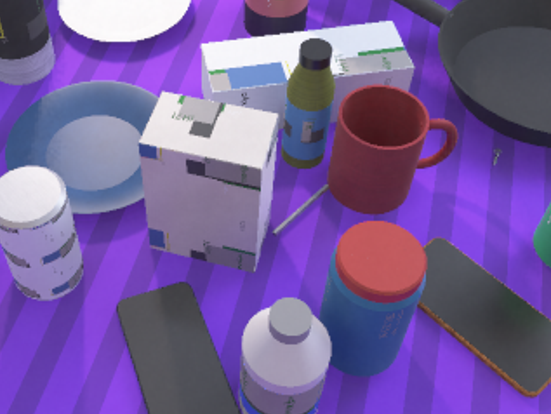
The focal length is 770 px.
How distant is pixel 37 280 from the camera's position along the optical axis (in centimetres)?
66.7

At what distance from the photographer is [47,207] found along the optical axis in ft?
2.011

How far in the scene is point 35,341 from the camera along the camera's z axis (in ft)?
2.215

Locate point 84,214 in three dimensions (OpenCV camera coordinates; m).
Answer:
(-0.191, 0.008, 0.760)

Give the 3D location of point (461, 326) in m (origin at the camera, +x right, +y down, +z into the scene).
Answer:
(0.158, 0.102, 0.707)

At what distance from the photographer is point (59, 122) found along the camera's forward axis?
0.822 m

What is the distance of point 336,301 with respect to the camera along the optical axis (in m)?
0.608

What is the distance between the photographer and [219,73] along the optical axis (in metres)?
0.790

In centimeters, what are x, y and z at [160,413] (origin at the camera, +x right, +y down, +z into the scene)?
(-9.4, 16.8, 63.8)

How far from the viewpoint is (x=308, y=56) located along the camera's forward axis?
2.305 feet

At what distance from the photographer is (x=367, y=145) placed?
70.6cm

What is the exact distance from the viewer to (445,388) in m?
0.680
